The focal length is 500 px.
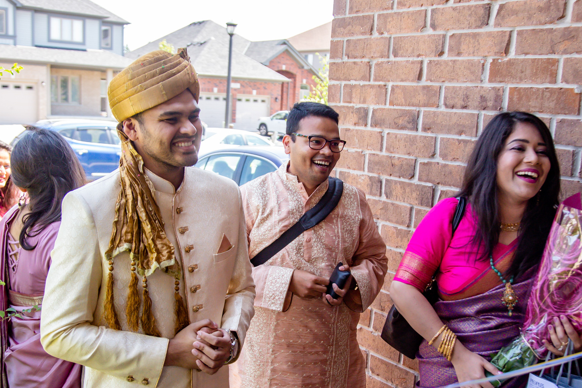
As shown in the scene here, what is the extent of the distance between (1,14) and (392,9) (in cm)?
3374

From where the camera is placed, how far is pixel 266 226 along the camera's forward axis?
2.49 m

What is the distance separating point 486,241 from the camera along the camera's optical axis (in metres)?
1.96

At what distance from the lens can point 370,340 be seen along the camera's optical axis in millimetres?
2865

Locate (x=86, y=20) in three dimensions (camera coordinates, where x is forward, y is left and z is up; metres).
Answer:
(32.65, 13.18, 11.16)

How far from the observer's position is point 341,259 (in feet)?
8.18

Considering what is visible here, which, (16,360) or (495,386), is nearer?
(495,386)

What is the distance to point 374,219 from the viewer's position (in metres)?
2.82

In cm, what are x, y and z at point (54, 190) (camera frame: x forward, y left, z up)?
(247, 116, 2)

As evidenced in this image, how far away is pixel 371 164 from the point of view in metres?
2.84

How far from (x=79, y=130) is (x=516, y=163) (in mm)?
11596

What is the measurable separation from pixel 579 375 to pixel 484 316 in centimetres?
37

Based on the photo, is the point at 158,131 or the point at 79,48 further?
the point at 79,48

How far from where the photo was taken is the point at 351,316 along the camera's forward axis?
8.42ft

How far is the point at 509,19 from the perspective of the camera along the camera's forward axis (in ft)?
7.45

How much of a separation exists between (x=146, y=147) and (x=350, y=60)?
172 cm

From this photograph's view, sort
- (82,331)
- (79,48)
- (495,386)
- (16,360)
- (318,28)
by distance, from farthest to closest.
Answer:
1. (318,28)
2. (79,48)
3. (16,360)
4. (495,386)
5. (82,331)

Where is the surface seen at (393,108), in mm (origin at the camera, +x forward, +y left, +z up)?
(2725, -554, 458)

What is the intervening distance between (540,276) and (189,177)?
1.30 metres

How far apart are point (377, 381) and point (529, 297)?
1.22 metres

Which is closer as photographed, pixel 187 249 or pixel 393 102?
pixel 187 249

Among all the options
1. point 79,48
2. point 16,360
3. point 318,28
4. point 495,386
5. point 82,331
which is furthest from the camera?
point 318,28

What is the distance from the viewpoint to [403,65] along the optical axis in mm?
2674
